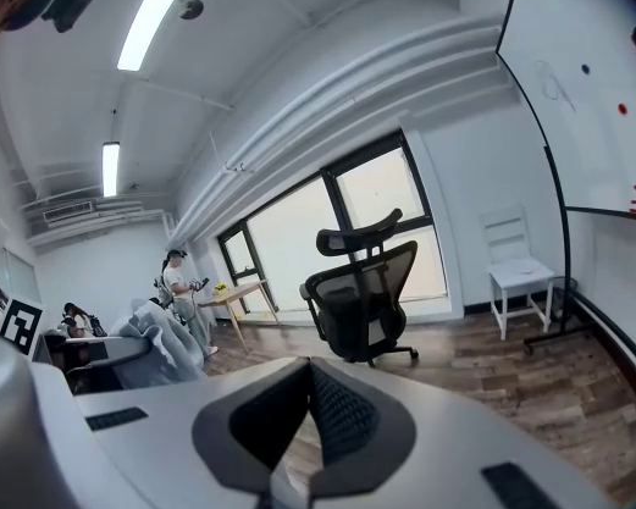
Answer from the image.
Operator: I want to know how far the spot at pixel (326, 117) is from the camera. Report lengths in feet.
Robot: about 5 feet
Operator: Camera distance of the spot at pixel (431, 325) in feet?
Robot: about 5 feet
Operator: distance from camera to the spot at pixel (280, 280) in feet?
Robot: about 9 feet
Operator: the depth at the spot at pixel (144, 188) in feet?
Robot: about 9 feet
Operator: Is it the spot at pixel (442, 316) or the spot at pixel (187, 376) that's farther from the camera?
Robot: the spot at pixel (442, 316)
